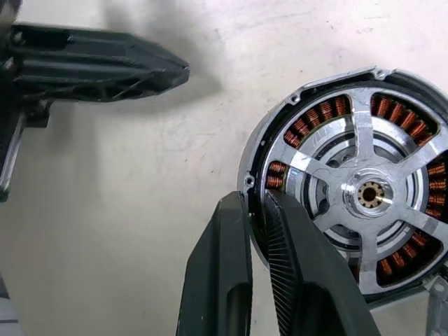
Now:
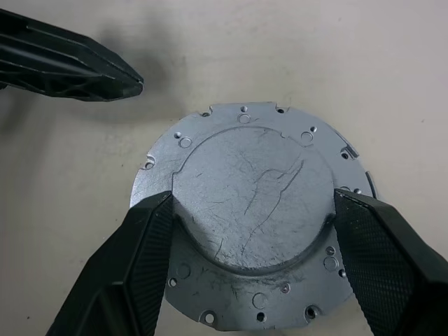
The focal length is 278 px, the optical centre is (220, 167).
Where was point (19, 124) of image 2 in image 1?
[67, 136]
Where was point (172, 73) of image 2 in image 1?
[208, 49]
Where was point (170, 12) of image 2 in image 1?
out of view
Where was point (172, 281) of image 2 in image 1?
hidden
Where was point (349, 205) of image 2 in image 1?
on the gripper
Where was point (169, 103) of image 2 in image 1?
[214, 84]
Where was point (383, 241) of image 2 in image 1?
on the gripper
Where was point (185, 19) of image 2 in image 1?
out of view
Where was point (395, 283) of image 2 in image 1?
on the gripper
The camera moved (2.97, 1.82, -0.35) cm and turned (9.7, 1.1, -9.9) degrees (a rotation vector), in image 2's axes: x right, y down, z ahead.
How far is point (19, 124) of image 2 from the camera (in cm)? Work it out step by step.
Match in image 1: (67, 136)
Lens distortion: small
With the camera's turn undone = (67, 136) rotated by (-9.7, -1.1, 9.9) degrees = (66, 157)
Parallax in x = 66 - 19 = 47 px
Pixels from centre = 66 - 220 = -154 px
Depth = (focal length × move right - pixels from centre × move ahead) / parallax = (278 × 2.97 - (-154) × (-0.35)) / 47 = (825.66 - 53.9) / 47 = 771.76 / 47 = 16.4 cm
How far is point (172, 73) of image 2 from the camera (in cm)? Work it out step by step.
Match in image 1: (208, 49)
Lens distortion: small
With the camera's turn undone = (208, 49) rotated by (-9.7, -1.1, 9.9) degrees = (219, 100)
Parallax in x = 219 - 172 = 47 px
Pixels from centre = 219 - 220 = -1 px
Depth = (focal length × move right - pixels from centre × move ahead) / parallax = (278 × 2.97 - (-1) × (-0.35)) / 47 = (825.66 - 0.35) / 47 = 825.31 / 47 = 17.6 cm
